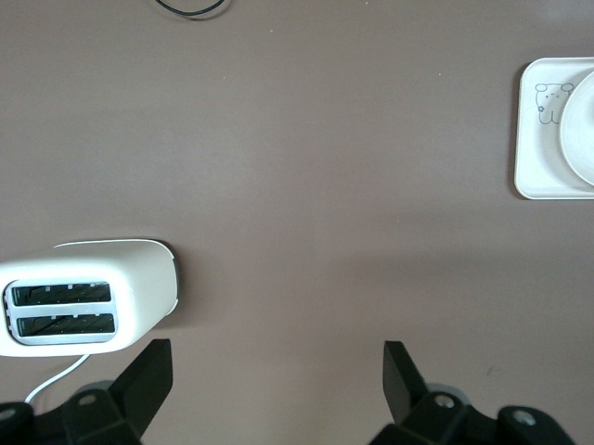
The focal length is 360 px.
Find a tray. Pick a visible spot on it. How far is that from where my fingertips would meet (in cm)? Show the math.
Where the fingertips would meet: at (277, 362), depth ≈ 16.4 cm
Tray: at (538, 138), depth ≈ 57.4 cm
Forward = object depth - fingertip depth = 57.4 - 16.4 = 41.0 cm
Right of the fingertips ≈ 39.5 cm
Down from the fingertips ≈ -20.4 cm
Straight-line distance = √(forward² + right² + down²) = √(41.0² + 39.5² + (-20.4)²) = 60.5 cm
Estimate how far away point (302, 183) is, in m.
0.59
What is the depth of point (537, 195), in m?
0.58
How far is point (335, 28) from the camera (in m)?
0.56
